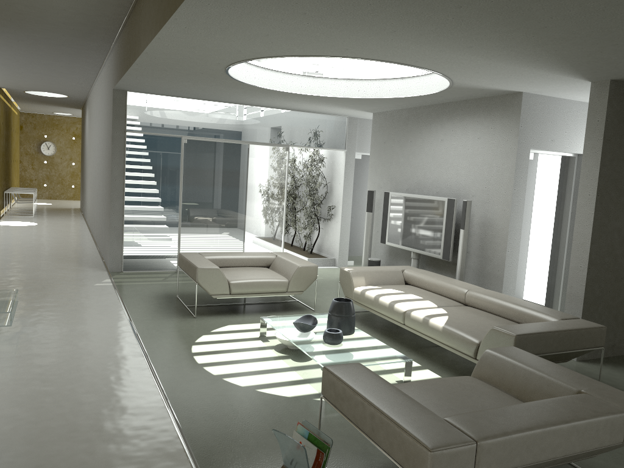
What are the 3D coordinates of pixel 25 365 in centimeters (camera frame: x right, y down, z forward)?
(-229, 105, 432)

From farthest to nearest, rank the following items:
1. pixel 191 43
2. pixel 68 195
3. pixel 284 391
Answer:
pixel 68 195 → pixel 191 43 → pixel 284 391

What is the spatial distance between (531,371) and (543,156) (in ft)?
12.7

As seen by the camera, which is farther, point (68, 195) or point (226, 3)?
point (68, 195)

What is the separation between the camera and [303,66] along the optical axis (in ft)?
21.9

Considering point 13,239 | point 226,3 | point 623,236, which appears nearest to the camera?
point 226,3

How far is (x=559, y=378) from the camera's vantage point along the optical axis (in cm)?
314

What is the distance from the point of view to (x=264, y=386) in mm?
4208

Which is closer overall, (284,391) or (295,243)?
(284,391)

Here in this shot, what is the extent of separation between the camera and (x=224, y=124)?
8.60 meters

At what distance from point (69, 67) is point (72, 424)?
323 inches

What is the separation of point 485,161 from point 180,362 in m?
4.17

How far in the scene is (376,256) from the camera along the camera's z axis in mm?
8627

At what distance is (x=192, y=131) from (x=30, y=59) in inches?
133

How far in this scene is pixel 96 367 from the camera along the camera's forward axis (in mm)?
4375

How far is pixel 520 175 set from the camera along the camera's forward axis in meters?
6.08

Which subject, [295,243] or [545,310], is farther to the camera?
[295,243]

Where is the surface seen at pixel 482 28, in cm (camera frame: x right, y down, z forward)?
(115, -138, 364)

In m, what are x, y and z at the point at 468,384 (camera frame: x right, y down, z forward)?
(0.97, 0.94, 3.35)

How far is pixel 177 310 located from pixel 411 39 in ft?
12.9

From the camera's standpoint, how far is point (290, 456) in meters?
2.89

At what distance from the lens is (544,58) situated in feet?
14.2

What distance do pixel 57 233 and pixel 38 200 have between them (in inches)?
381
